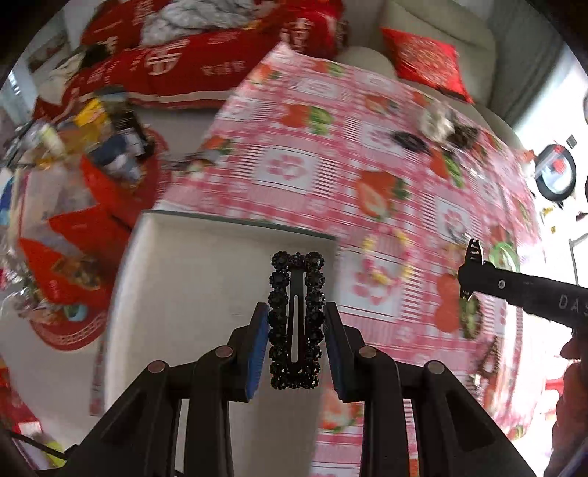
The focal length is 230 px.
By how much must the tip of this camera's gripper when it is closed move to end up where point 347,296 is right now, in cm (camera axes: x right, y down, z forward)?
(5.2, 1.2, 9.4)

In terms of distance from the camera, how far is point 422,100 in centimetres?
40.5

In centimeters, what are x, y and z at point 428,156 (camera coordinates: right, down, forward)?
(22.9, -16.5, 32.0)

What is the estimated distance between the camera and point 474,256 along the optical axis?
0.134 metres

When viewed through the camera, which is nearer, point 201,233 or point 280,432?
point 280,432

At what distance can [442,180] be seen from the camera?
0.992 feet

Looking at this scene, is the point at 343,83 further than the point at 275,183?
Yes

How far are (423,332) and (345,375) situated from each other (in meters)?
0.198

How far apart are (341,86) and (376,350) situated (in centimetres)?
49.5

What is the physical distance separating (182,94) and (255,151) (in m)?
1.100

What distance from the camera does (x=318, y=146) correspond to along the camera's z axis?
0.970ft

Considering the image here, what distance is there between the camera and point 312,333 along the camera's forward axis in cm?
11.2

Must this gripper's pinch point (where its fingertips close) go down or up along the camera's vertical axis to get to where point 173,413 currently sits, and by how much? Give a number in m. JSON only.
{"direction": "down", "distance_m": 0.021}

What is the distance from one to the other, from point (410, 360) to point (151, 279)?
295 mm

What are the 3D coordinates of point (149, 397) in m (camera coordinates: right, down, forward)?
(-0.046, 0.046, 0.049)

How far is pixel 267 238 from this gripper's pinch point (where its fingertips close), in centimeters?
10.8

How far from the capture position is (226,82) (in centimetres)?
84.0

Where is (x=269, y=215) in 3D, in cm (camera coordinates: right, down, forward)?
(-3.0, -4.0, 25.1)

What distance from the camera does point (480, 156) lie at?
35.4 centimetres

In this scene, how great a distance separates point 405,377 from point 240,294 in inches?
6.82

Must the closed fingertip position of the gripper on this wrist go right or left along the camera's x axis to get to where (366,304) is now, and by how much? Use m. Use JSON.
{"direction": "right", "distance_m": 0.073}

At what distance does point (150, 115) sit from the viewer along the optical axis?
0.991 meters

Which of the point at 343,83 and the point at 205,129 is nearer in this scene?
the point at 343,83

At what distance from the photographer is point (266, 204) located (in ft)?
0.838

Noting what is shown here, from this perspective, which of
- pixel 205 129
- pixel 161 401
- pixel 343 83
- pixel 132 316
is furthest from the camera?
pixel 205 129

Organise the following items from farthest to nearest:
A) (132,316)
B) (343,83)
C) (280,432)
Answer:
(343,83) → (132,316) → (280,432)

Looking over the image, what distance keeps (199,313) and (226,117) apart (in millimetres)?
303
